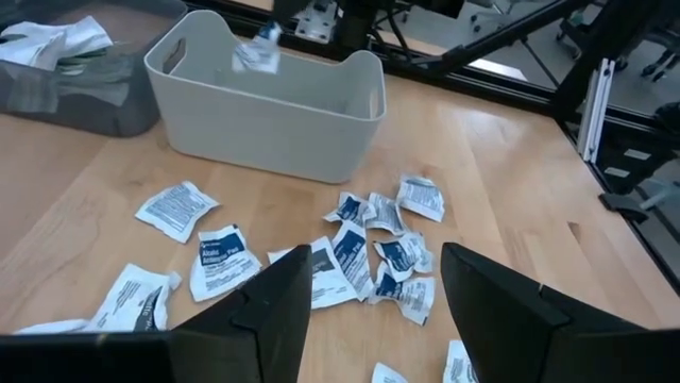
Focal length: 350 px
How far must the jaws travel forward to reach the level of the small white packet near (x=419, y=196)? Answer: ~21.6 centimeters
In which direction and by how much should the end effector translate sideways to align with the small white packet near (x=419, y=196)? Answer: Right by 6.2 centimeters
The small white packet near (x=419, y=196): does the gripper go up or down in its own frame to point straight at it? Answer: Down
